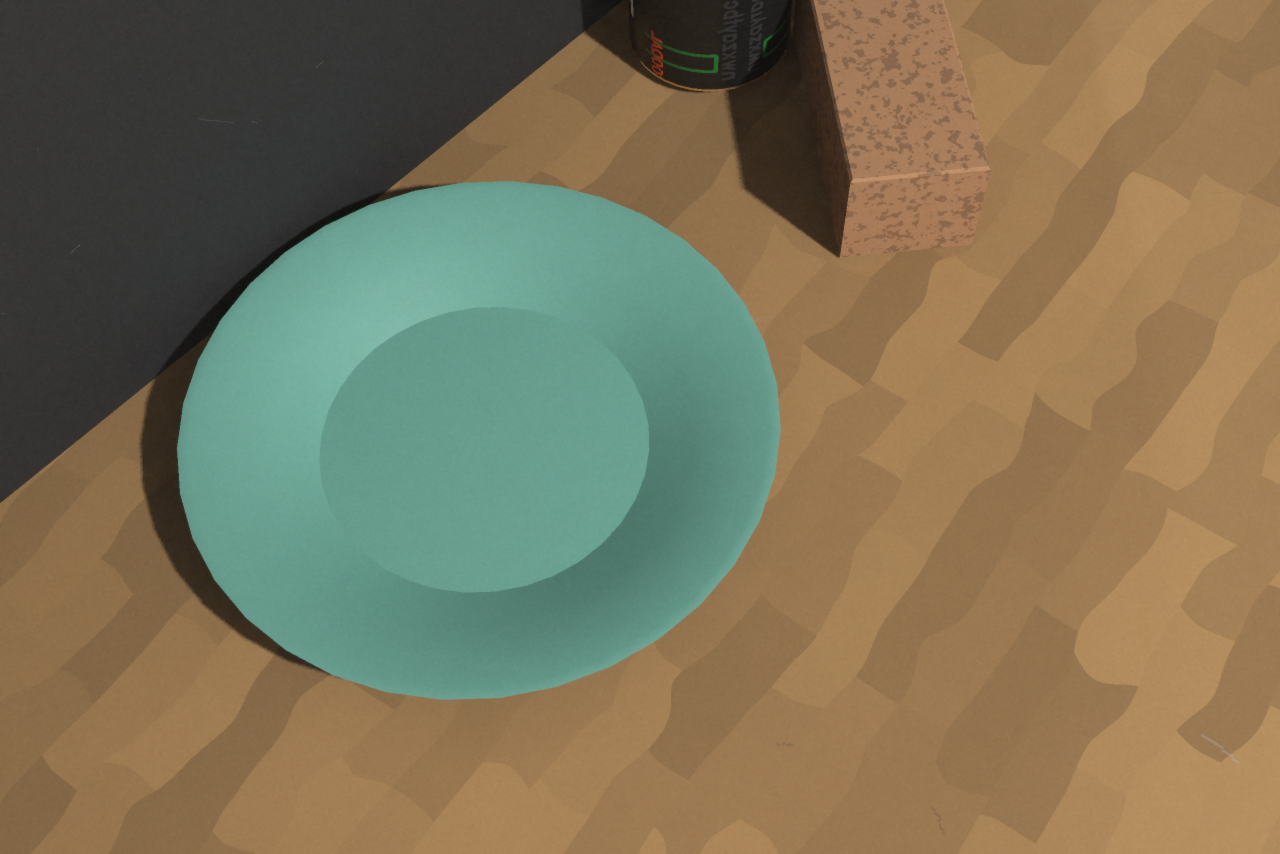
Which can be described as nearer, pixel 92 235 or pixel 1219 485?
pixel 92 235

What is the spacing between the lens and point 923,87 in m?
0.49

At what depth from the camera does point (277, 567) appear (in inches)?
17.25

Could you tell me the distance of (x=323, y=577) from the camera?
440mm

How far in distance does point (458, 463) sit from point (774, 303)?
107 millimetres

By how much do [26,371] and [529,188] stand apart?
153 mm

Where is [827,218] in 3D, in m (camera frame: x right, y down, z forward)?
(0.058, -0.065, 0.511)

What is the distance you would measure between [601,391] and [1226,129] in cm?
22.1

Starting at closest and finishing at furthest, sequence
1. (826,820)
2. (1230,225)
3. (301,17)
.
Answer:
(826,820)
(301,17)
(1230,225)

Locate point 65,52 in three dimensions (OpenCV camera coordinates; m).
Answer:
(-0.134, -0.088, 0.386)

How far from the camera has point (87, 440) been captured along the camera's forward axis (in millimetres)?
475

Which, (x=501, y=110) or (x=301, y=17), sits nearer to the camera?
(x=301, y=17)

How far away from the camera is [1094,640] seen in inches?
17.21

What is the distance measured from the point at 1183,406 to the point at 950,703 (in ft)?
0.38

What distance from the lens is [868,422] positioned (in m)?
0.47

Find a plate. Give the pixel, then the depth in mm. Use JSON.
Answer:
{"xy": [478, 440], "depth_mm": 468}

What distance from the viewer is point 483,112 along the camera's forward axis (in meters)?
0.54

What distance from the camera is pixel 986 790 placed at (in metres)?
0.42
